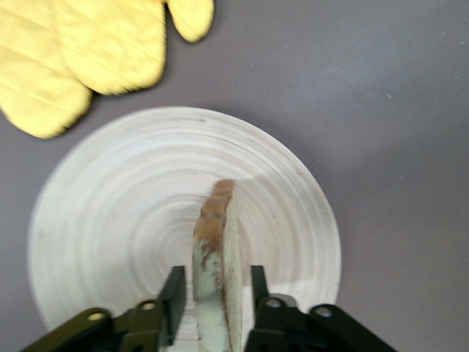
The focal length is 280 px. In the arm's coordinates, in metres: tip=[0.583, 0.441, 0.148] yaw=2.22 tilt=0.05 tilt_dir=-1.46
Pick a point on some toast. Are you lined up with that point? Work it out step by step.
Toast: at (214, 265)
Where the gripper would land: (217, 280)
Error right in the image: about 0.001 m
Error up in the image: about 0.018 m
Image right, in the arm's axes = (cos(yaw), sin(yaw)) = (cos(2.22), sin(2.22)) = (-0.605, 0.797)
Image up, in the arm's axes = (-sin(yaw), cos(yaw)) = (-0.797, -0.605)
Move = error right * image right + error up * image up = 0.001 * (-0.605, 0.797) + 0.018 * (-0.797, -0.605) = (-0.015, -0.010) m
Target = tip + move = (0.583, 0.441) + (-0.015, -0.010) = (0.568, 0.431) m
Length of the move = sqrt((-0.015)^2 + (-0.010)^2) = 0.018 m
Lined up (within 0.02 m)? 0.018 < 0.02, so yes
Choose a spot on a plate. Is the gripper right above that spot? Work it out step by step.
Plate: at (111, 221)
Where the gripper would land: (217, 280)
Error right in the image: about -0.123 m
Error up in the image: about 0.003 m
Image right, in the arm's axes = (cos(yaw), sin(yaw)) = (cos(2.22), sin(2.22)) = (-0.605, 0.797)
Image up, in the arm's axes = (-sin(yaw), cos(yaw)) = (-0.797, -0.605)
Move = error right * image right + error up * image up = -0.123 * (-0.605, 0.797) + 0.003 * (-0.797, -0.605) = (0.072, -0.100) m
Target = tip + move = (0.583, 0.441) + (0.072, -0.100) = (0.655, 0.341) m
Length of the move = sqrt(0.072^2 + (-0.100)^2) = 0.123 m
Lined up (within 0.02 m)? 0.123 >= 0.02, so no
